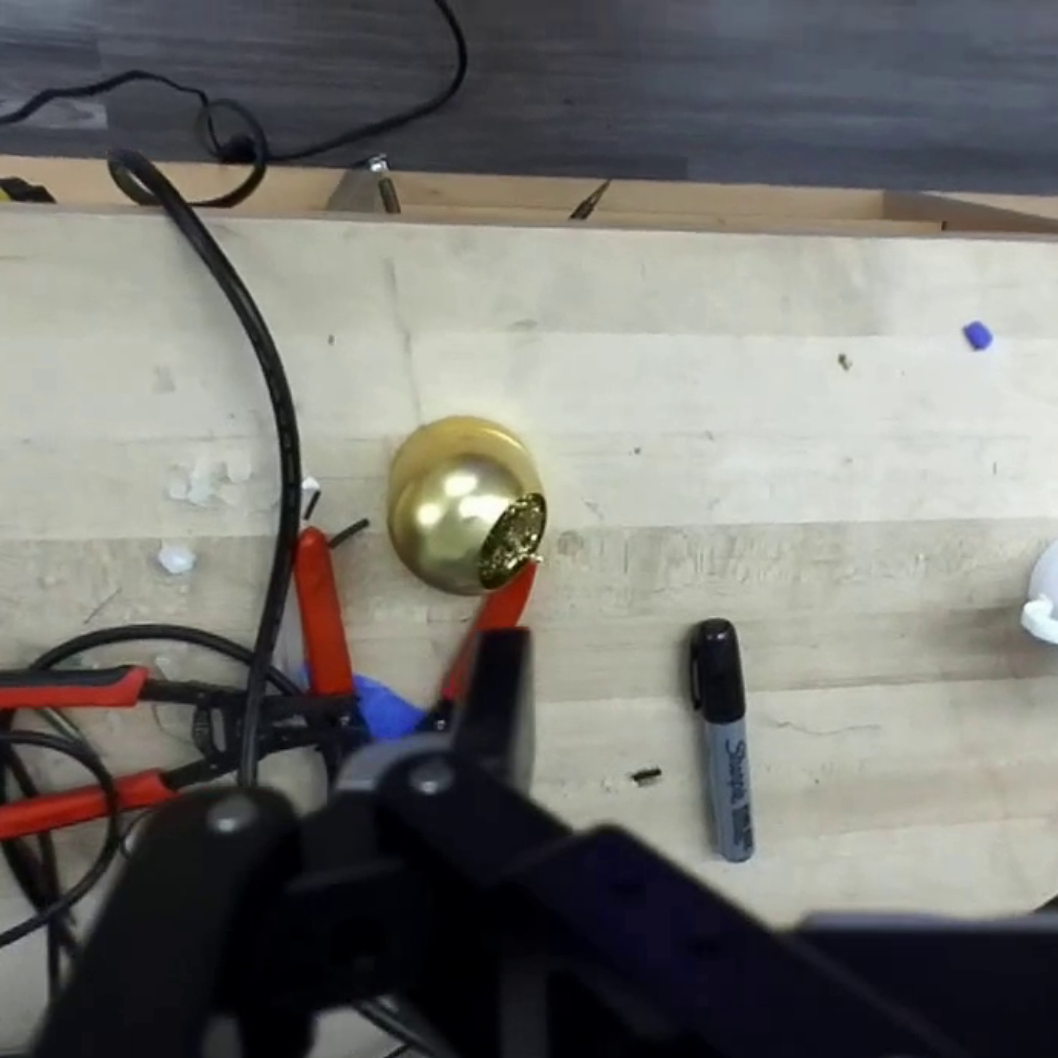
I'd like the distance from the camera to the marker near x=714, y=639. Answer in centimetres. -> The marker near x=714, y=639 sits about 55 cm away.
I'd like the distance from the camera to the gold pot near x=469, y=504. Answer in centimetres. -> The gold pot near x=469, y=504 sits about 45 cm away.
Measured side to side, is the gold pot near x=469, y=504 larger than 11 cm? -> no
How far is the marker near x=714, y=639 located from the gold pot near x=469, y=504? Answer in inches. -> Around 6 in, point to point.
